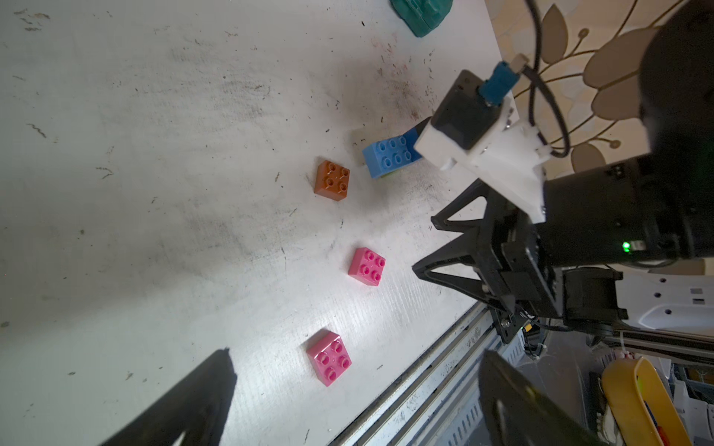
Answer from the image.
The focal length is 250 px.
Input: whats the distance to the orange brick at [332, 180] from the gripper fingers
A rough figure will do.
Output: about 19 cm
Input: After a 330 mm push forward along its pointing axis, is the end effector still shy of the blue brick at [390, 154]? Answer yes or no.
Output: no
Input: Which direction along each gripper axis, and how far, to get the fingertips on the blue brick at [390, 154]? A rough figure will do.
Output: 4 cm right / 3 cm up / 20 cm forward
